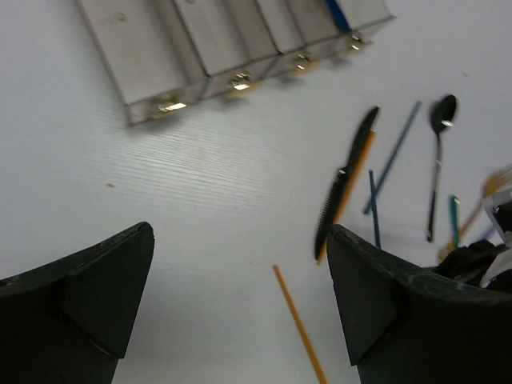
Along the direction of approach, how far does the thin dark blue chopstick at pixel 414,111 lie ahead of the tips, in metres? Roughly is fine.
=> ~0.29 m
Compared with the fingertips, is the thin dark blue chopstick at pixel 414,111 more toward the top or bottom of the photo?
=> Top
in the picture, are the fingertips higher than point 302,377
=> Yes
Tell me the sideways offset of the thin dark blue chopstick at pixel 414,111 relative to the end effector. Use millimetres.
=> Right: 236 mm
